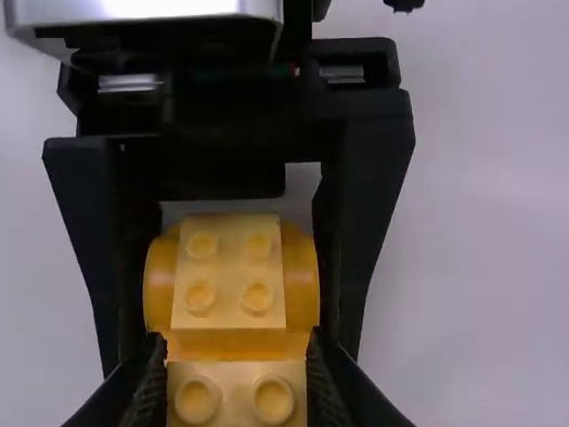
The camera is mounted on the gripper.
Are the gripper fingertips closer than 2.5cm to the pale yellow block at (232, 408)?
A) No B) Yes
B)
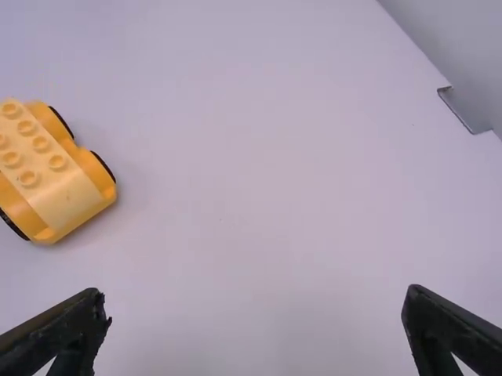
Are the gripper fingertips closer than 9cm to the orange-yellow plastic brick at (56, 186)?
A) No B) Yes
A)
